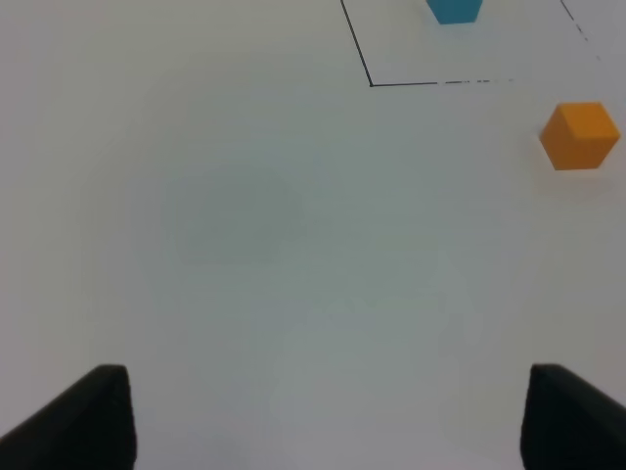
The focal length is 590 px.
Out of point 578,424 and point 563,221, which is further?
point 563,221

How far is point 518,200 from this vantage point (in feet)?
1.49

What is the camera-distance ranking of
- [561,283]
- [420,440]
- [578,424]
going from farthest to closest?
[561,283] > [420,440] > [578,424]

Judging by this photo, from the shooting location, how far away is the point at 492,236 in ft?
1.41

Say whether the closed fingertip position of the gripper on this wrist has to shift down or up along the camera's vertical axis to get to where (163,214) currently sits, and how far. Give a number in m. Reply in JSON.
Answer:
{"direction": "up", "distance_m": 0.046}

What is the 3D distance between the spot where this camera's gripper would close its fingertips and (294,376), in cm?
22.9

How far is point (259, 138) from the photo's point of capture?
46.2 centimetres

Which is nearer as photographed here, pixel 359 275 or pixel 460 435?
pixel 460 435

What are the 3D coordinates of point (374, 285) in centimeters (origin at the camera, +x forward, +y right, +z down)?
(39.2, 3.7, 3.1)

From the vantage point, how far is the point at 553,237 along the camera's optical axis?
1.426 feet

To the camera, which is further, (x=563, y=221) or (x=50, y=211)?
(x=563, y=221)

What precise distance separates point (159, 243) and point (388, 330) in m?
0.16

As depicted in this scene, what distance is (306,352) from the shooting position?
35.7 cm

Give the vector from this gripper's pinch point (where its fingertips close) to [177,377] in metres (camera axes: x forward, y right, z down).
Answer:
(0.215, -0.083, 0.049)

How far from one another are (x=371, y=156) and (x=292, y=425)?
22.2 centimetres

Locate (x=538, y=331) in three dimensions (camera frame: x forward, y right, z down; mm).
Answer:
(385, 142, 60)

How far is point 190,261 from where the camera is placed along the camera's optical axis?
1.267ft

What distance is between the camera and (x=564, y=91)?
53.6 cm

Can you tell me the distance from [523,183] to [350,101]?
15.5 cm

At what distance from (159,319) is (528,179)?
297 mm

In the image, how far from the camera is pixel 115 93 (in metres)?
0.47

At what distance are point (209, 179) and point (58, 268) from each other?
11.9cm

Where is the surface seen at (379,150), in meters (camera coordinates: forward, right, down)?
(0.468, 0.048, -0.070)

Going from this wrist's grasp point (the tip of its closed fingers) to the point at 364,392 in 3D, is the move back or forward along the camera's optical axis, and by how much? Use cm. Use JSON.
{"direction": "forward", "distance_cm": 22.3}

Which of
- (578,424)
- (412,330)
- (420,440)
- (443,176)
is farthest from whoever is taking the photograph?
(443,176)

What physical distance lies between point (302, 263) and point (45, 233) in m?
0.17

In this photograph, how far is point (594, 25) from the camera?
0.60 meters
